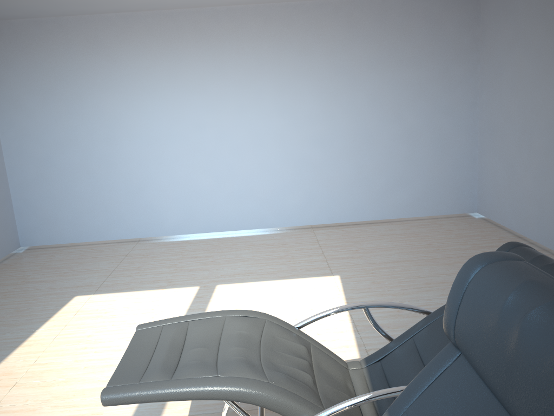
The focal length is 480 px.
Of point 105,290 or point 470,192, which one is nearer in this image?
point 105,290

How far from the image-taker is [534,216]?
17.2 feet

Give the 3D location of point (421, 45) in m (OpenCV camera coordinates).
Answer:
(1.86, -2.09, 6.19)

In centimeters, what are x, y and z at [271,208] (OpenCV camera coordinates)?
(-7, 1, 656)

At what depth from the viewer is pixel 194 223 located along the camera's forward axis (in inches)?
258

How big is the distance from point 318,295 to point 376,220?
2607mm

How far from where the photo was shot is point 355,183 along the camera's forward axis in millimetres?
6535

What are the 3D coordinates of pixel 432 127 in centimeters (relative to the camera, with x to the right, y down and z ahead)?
(207, -107, 642)

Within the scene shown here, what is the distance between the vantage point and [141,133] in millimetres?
6276

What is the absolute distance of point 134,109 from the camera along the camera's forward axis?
245 inches

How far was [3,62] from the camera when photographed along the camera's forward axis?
603cm

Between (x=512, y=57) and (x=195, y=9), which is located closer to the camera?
(x=512, y=57)

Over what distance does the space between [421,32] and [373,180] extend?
1.99m

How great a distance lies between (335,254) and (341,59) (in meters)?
2.55

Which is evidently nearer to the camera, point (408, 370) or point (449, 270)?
point (408, 370)

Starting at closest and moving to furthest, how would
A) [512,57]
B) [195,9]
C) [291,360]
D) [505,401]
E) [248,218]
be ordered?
[505,401] < [291,360] < [512,57] < [195,9] < [248,218]

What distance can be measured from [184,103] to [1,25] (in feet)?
7.90

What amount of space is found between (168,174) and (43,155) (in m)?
1.63

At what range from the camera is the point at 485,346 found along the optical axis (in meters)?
1.22

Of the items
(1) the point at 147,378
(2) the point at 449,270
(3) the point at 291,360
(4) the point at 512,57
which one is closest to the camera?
(1) the point at 147,378

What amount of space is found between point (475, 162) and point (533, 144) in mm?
1363

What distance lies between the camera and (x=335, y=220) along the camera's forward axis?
6.63 metres

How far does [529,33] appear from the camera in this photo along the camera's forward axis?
5096 mm
